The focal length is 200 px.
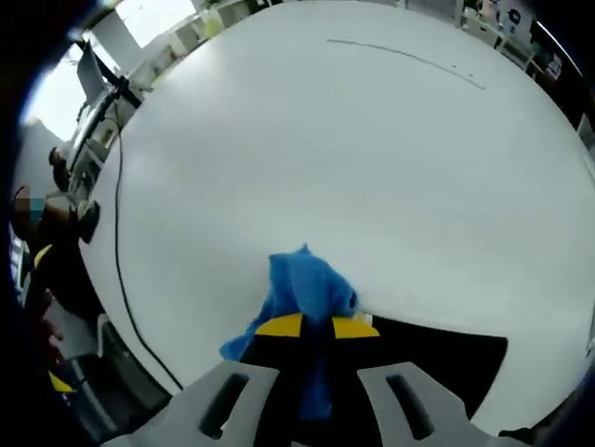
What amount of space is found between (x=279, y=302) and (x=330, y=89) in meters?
0.221

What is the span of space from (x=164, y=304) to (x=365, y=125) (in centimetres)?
27.0

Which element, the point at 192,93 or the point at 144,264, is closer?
the point at 144,264

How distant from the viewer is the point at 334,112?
17.4cm

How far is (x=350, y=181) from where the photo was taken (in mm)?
153

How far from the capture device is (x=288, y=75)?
20.3 centimetres

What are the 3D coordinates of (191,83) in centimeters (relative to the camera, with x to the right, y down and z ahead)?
(-23.0, -28.2, 25.2)

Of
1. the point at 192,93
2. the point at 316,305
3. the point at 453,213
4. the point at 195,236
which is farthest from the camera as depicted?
the point at 192,93

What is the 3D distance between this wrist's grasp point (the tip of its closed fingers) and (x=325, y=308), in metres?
0.026

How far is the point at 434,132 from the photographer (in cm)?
15.4

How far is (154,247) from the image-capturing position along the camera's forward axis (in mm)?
167

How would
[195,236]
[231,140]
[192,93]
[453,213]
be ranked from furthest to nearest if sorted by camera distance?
[192,93], [231,140], [195,236], [453,213]

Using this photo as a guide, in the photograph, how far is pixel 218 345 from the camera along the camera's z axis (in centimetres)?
13.3

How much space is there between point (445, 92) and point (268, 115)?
23.8cm

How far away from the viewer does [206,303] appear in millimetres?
144

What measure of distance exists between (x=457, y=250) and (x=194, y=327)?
0.237 m

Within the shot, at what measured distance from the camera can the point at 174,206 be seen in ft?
0.572

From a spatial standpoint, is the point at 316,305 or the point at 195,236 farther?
the point at 195,236

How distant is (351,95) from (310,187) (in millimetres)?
125

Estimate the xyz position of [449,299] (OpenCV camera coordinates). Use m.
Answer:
(0.111, 0.056, 0.118)

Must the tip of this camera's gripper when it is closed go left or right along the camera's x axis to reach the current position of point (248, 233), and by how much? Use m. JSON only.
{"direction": "left", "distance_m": 0.060}

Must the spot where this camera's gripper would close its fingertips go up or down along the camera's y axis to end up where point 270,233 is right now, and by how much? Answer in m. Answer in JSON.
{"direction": "up", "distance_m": 0.051}

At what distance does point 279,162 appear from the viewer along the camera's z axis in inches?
6.54

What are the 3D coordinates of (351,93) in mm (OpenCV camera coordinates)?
(48, -151, 179)

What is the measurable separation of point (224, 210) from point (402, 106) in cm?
21.2

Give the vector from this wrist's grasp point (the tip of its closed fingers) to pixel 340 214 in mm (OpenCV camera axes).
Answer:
(13, -65, 19)

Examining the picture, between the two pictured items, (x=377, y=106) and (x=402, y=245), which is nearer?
(x=402, y=245)
